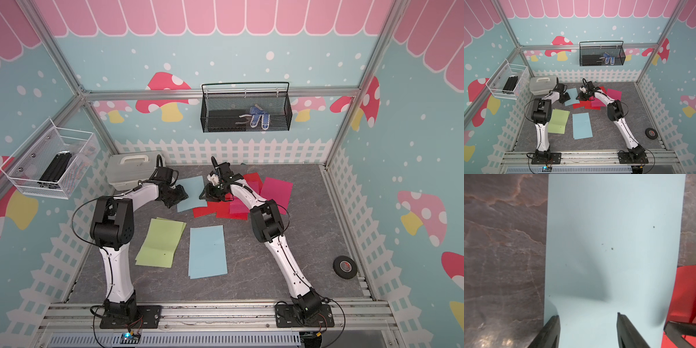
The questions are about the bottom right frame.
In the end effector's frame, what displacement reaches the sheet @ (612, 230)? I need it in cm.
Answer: right: 2.4 cm / up: 6.2 cm / forward: 4.4 cm
